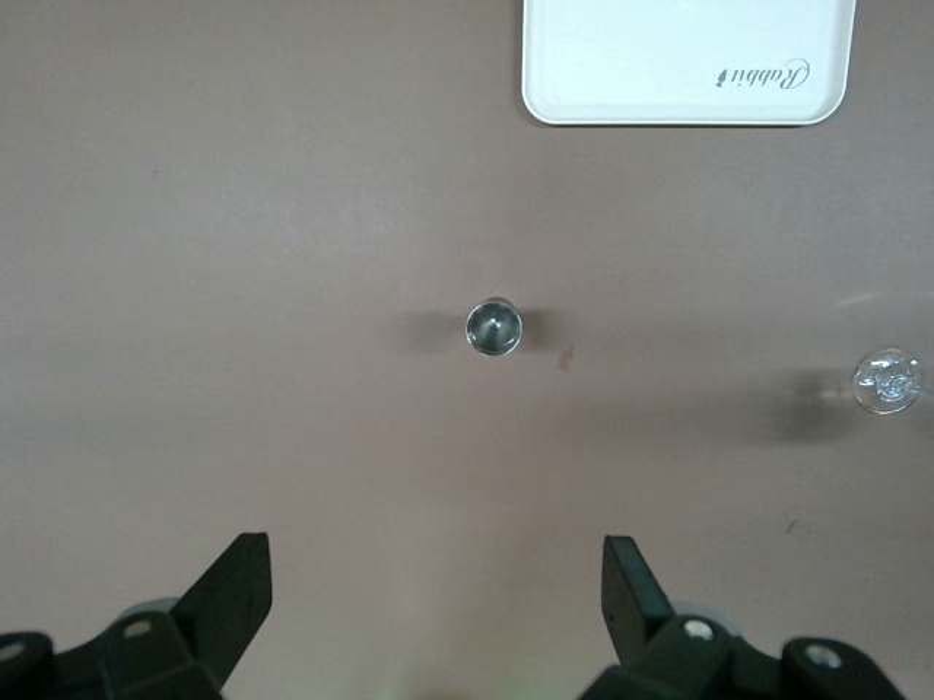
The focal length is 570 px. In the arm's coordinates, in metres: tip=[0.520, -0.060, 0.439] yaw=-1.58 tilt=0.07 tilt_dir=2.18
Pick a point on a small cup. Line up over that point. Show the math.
Small cup: pixel (493, 324)
Where the gripper would land: (484, 362)
Offset right in the picture ≈ 0.013 m
Offset up in the picture ≈ 0.048 m
Picture right, in the arm's axes = (cos(yaw), sin(yaw)) = (cos(-1.58), sin(-1.58)) = (-0.009, -1.000)
Picture up, in the arm's axes = (-sin(yaw), cos(yaw)) = (1.000, -0.009)
Move = offset right × picture right + offset up × picture up = 0.013 × (-0.009, -1.000) + 0.048 × (1.000, -0.009) = (0.048, -0.013) m
Goal = tip + move = (0.520, -0.060) + (0.048, -0.013) = (0.568, -0.073) m
Distance to move = √(0.048² + (-0.013)²) = 0.050 m
Lined up to begin with (within 0.02 m)? 0.050 ≥ 0.02, so no
